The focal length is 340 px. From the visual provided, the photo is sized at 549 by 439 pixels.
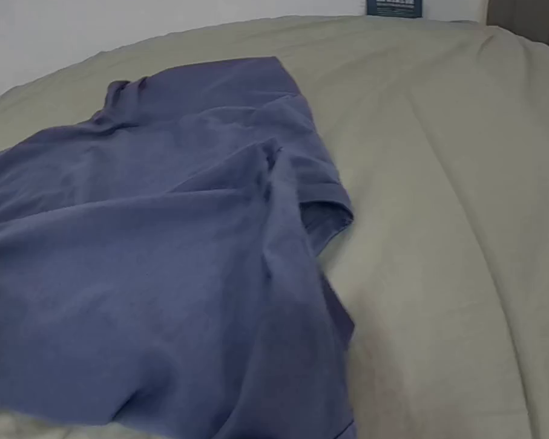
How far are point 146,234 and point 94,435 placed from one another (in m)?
0.12

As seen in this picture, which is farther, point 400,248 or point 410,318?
point 400,248

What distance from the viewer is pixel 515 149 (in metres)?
0.28

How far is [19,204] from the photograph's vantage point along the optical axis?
24.9 cm

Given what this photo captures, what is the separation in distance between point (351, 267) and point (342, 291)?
0.69 inches

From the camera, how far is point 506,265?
182 mm

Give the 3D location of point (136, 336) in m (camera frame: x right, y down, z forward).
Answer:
(-0.071, 0.057, 0.158)

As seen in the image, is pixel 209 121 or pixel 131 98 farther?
pixel 131 98

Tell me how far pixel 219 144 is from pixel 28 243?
6.33 inches

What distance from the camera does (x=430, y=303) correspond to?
0.17m

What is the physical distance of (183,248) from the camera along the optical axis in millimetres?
198

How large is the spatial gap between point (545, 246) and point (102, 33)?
1.19m

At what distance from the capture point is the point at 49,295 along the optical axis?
182 millimetres

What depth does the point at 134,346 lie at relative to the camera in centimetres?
15.4

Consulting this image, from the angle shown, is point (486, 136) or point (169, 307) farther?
point (486, 136)

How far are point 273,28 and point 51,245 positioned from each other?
0.66 meters

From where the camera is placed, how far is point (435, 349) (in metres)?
0.15

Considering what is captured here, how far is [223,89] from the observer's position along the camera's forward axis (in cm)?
33.4

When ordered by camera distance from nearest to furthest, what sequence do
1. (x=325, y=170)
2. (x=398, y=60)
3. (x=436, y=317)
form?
(x=436, y=317), (x=325, y=170), (x=398, y=60)

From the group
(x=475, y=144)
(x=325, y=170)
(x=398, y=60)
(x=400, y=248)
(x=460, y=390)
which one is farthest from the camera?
(x=398, y=60)

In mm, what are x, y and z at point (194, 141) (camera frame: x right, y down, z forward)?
(-65, -66, 279)

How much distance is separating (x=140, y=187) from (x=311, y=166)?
123 millimetres

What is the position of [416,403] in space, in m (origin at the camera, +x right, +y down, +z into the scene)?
(0.065, 0.079, 0.130)
